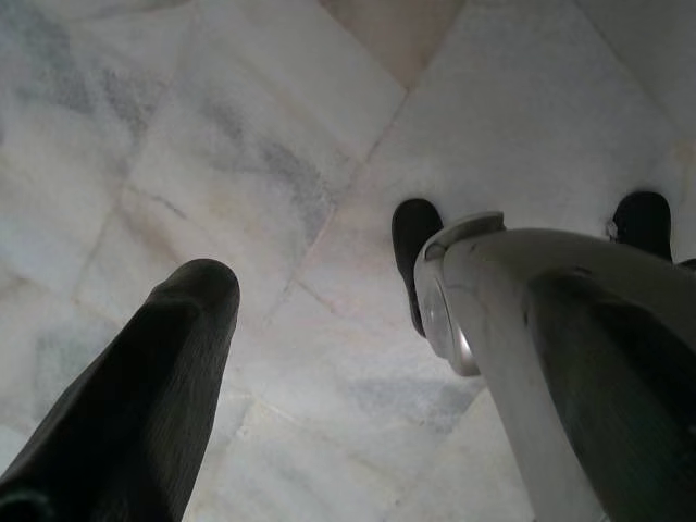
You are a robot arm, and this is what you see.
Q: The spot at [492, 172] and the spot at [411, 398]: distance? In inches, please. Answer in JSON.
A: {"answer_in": 12.4}
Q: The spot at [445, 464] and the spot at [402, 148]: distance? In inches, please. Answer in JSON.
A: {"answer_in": 17.0}
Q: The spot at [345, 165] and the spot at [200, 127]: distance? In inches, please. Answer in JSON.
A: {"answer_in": 7.4}
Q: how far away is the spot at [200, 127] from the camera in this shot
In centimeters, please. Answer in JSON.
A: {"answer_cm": 55.7}
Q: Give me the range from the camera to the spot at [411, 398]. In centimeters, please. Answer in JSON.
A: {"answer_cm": 60.3}
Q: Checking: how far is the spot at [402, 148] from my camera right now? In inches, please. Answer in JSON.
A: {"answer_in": 21.4}
